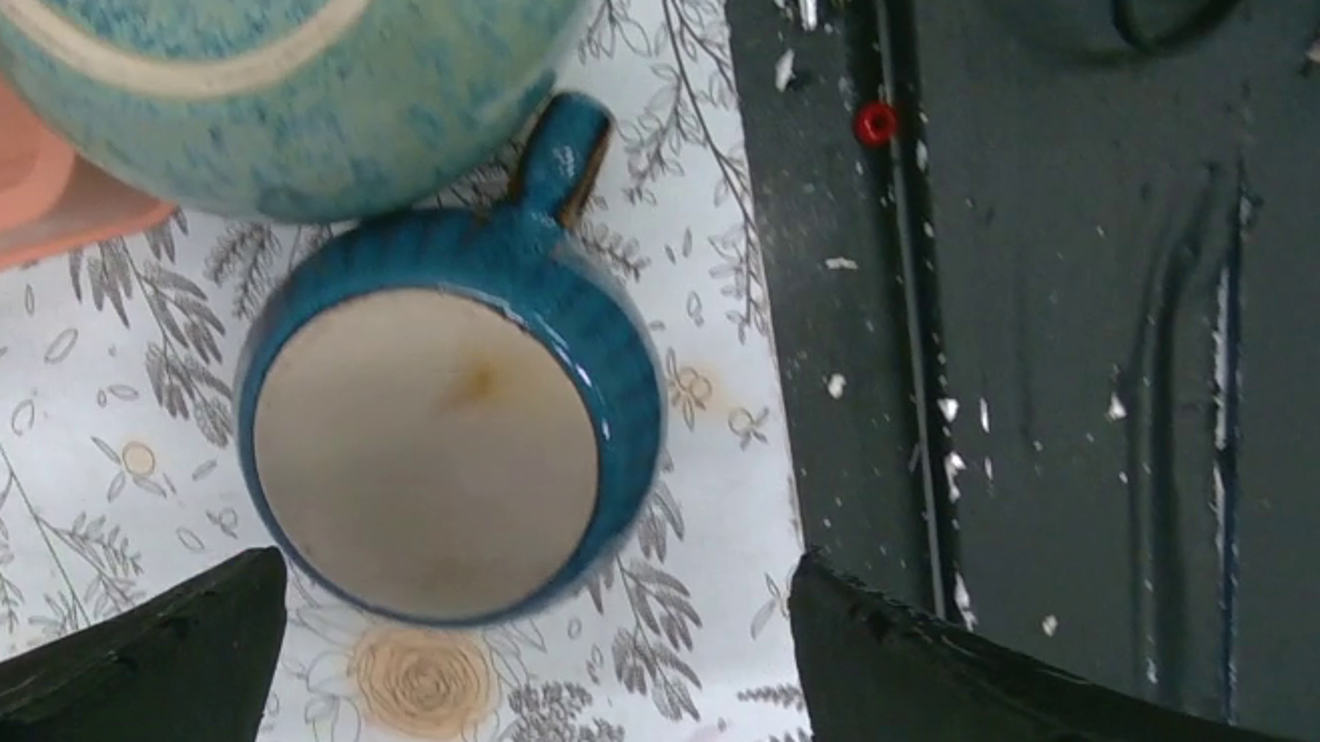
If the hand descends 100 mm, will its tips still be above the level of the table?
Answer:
no
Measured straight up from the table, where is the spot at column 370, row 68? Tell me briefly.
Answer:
Measured up from the table, the spot at column 370, row 68 is at 82 mm.
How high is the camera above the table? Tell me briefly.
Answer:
The camera is 204 mm above the table.
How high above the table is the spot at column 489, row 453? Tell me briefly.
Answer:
Measured up from the table, the spot at column 489, row 453 is at 63 mm.
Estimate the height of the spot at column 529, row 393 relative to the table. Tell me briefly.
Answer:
Relative to the table, the height of the spot at column 529, row 393 is 63 mm.
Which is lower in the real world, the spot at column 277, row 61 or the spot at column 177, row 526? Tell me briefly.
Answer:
The one that's lower is the spot at column 177, row 526.
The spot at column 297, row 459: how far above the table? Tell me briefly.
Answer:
Measured up from the table, the spot at column 297, row 459 is at 63 mm.
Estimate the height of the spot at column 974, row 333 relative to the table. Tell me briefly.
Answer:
The spot at column 974, row 333 is 0 mm above the table.
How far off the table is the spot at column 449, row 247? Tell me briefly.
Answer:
The spot at column 449, row 247 is 56 mm above the table.
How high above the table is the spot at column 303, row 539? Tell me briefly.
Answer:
Measured up from the table, the spot at column 303, row 539 is at 64 mm.
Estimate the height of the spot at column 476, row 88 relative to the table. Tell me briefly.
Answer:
Relative to the table, the height of the spot at column 476, row 88 is 71 mm.
